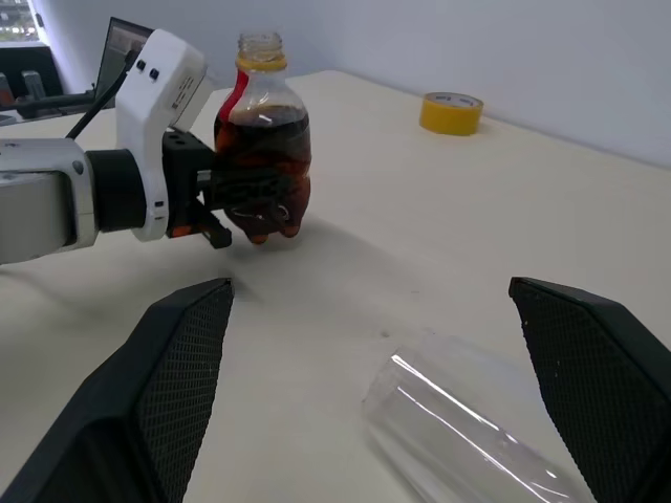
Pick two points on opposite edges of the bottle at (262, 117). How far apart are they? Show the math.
Actual size ≈ 15.1 cm
Endpoints: (260, 243), (265, 33)
Size in the image = √((265 - 260)² + (243 - 33)²) = 210 px
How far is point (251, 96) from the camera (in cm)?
27.1
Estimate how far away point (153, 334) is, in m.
0.069
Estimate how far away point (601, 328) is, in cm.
7.0
